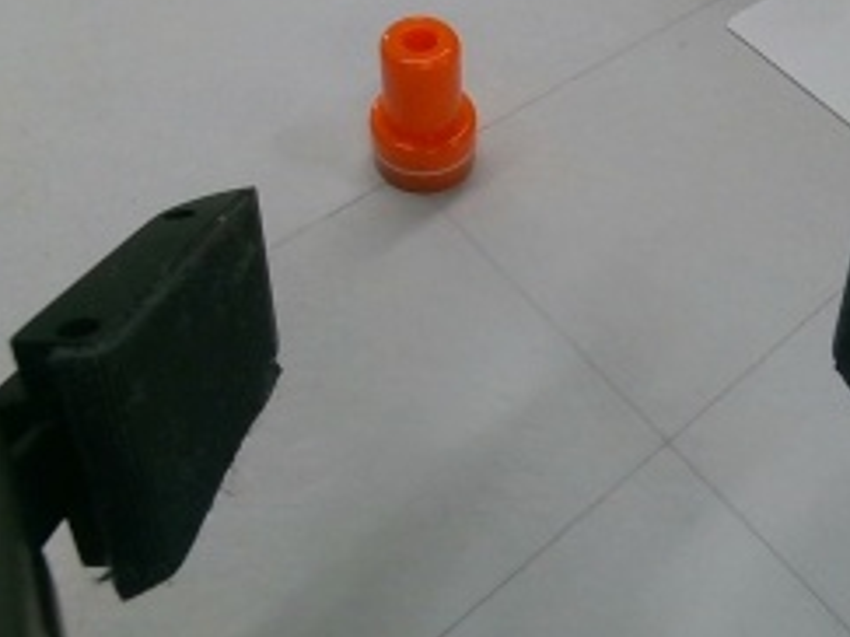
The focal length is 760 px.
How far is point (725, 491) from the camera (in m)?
0.15
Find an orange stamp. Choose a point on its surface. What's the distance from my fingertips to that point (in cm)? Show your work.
Where the fingertips would meet: pixel (541, 275), depth ≈ 10.8 cm
Orange stamp: pixel (421, 106), depth ≈ 17.0 cm
Ahead = object depth − fingertip depth = 17.0 − 10.8 = 6.2 cm
Right of the fingertips ≈ -2.4 cm
Down from the fingertips ≈ -4.1 cm
Straight-line distance = √(ahead² + right² + down²) = √(6.2² + (-2.4)² + (-4.1)²) = 7.8 cm
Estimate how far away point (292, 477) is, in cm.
14.9
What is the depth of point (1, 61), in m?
0.20
